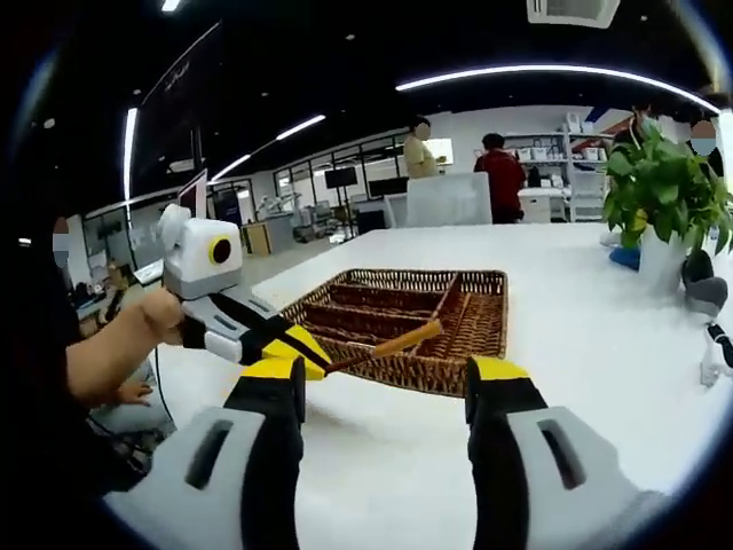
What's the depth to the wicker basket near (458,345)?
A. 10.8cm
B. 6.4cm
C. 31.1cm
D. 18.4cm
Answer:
C
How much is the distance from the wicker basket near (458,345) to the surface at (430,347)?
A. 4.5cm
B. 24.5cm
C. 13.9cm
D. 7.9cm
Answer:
A
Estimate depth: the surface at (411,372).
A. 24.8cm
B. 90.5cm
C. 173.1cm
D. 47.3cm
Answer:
A
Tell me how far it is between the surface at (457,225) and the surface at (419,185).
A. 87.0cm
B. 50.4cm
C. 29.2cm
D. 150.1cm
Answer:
C
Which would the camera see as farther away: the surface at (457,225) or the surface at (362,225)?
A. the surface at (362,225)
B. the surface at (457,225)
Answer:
A
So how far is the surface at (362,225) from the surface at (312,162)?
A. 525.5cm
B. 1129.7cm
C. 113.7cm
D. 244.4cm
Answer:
D
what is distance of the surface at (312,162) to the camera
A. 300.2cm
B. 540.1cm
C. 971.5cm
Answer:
B
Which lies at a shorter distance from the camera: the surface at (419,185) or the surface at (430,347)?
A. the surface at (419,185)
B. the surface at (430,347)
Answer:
B
